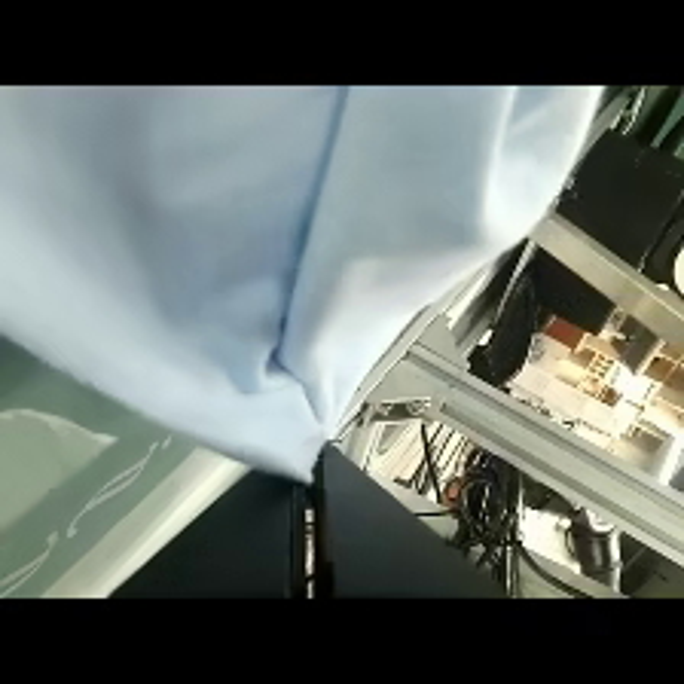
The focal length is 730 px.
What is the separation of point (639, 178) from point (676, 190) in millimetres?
27

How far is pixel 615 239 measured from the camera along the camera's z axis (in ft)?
1.649

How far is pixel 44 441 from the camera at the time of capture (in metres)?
0.155

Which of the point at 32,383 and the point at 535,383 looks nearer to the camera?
the point at 32,383

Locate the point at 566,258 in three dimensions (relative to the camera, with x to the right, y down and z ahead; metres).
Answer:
(0.165, -0.064, 0.489)

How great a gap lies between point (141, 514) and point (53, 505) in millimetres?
48

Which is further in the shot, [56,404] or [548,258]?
[548,258]

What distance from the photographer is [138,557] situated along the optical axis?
0.232 m

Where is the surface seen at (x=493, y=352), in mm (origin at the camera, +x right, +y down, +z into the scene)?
(140, -1, 589)

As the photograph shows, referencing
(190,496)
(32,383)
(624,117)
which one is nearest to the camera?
(32,383)

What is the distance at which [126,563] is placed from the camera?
0.743ft

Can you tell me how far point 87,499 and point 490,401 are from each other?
227mm

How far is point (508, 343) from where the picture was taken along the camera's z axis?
1.919ft

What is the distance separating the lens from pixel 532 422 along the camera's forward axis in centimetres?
36.3

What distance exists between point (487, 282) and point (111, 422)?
401mm

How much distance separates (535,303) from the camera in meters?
0.575

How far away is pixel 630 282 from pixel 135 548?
0.375 m

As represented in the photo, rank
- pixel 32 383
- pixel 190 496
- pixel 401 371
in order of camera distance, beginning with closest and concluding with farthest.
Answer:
pixel 32 383 < pixel 190 496 < pixel 401 371

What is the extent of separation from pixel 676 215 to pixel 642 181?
0.037 metres

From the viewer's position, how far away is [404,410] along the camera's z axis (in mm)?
374

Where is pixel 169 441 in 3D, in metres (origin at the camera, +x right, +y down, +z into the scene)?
(-0.043, 0.025, 0.209)

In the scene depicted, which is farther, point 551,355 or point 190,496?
point 551,355

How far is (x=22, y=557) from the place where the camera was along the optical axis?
0.563 ft
